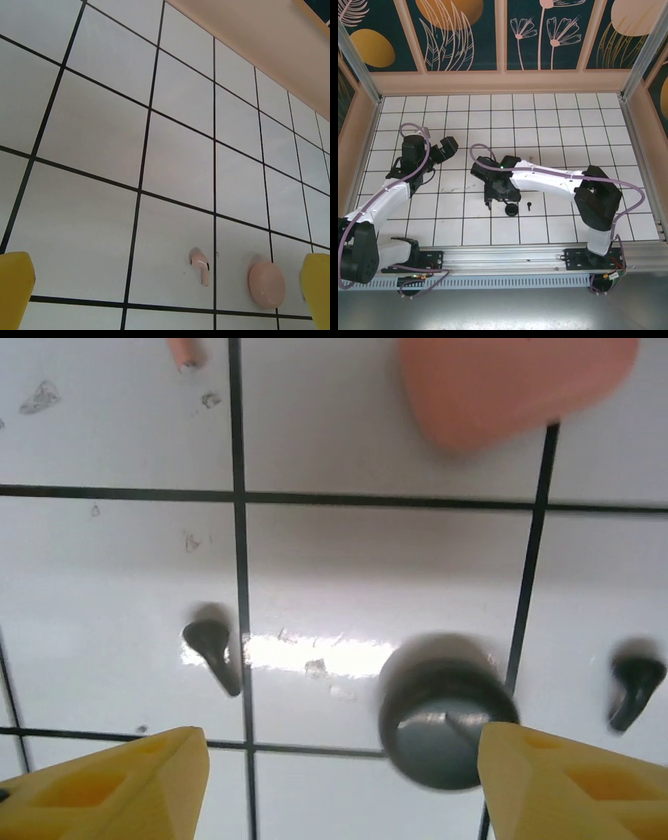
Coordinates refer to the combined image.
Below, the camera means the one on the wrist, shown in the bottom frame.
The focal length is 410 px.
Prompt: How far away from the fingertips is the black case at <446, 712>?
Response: Roughly 6 cm.

